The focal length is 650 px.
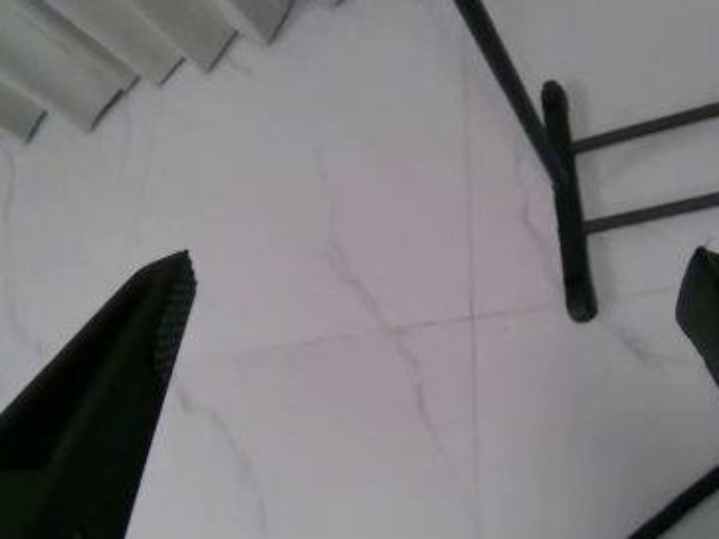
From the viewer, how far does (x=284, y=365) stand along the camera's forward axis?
3.727 ft

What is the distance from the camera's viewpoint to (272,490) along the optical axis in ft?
3.46

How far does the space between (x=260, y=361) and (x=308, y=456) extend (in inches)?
8.18

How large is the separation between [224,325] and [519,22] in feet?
2.58

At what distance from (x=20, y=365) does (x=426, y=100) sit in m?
1.08

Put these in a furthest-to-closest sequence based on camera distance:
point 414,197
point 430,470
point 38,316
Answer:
point 38,316 → point 414,197 → point 430,470

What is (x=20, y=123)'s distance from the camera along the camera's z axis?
180.9cm

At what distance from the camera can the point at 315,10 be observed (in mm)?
1451

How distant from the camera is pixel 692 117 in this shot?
0.93m

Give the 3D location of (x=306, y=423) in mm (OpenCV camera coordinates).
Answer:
(-89, 258, 1071)

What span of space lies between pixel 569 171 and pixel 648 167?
11.4cm

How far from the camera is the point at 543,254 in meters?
0.97

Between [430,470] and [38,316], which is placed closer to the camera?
[430,470]

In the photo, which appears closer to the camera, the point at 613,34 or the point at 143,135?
the point at 613,34

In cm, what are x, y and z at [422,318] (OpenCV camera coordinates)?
(10.3, 8.0, 103.6)

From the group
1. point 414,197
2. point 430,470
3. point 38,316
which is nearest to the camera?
point 430,470

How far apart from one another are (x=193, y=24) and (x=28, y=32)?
0.39m

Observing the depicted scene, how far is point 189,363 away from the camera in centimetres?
122.0

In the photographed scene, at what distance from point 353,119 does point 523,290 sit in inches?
20.43

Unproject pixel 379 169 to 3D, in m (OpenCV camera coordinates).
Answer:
(0.038, -0.184, 1.198)

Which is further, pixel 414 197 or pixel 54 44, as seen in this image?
pixel 54 44

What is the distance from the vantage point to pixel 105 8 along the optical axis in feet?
4.76

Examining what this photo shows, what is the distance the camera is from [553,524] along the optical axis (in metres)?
0.82
